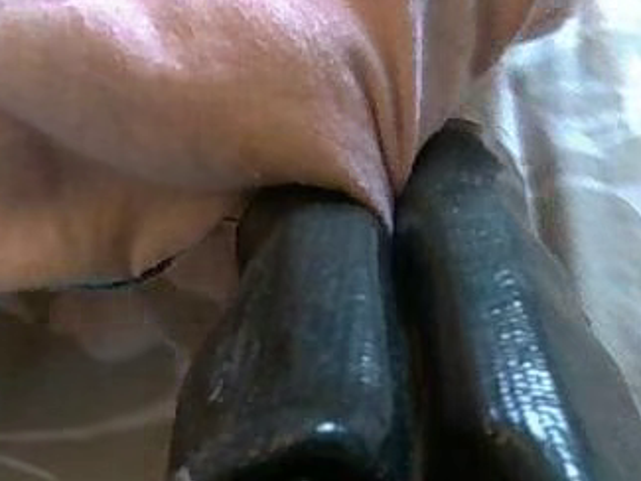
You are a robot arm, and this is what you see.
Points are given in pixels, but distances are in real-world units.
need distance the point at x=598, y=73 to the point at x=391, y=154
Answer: Somewhere around 19.2 cm.
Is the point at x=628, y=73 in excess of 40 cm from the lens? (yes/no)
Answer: no
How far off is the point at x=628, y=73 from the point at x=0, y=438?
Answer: The distance is about 21.5 cm.
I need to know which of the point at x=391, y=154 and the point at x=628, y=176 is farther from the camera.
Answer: The point at x=628, y=176 is more distant.
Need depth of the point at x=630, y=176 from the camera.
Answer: 22.6 cm, roughly.
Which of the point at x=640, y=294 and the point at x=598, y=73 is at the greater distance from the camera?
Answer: The point at x=598, y=73 is the farther one.
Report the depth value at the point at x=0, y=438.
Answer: Around 21.9 cm.
